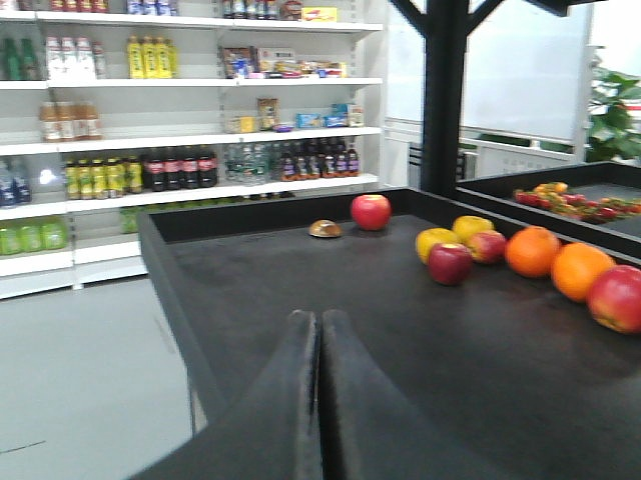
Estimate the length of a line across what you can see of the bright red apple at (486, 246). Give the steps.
Real span ~ 6.7 cm
Endpoints: (486, 230), (486, 263)
Apparent span = 263 - 230 = 33 px
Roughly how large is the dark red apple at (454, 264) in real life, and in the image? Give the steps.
Real span ~ 7.7 cm
Endpoints: (428, 264), (472, 264)
Apparent span = 472 - 428 = 44 px
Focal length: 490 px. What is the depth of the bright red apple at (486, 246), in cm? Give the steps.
Distance from the camera = focal length * real span / apparent span = 490 * 6.7 / 33 = 99.5 cm
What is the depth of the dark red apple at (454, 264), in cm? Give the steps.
Distance from the camera = focal length * real span / apparent span = 490 * 7.7 / 44 = 85.8 cm
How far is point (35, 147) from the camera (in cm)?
238.2
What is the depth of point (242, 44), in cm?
292.6
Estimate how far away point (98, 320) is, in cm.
221.0
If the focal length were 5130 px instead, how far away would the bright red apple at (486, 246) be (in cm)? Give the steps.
Distance from the camera = focal length * real span / apparent span = 5130 * 6.7 / 33 = 1041.5 cm
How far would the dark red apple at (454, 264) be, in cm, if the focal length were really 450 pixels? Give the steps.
Distance from the camera = focal length * real span / apparent span = 450 * 7.7 / 44 = 78.8 cm
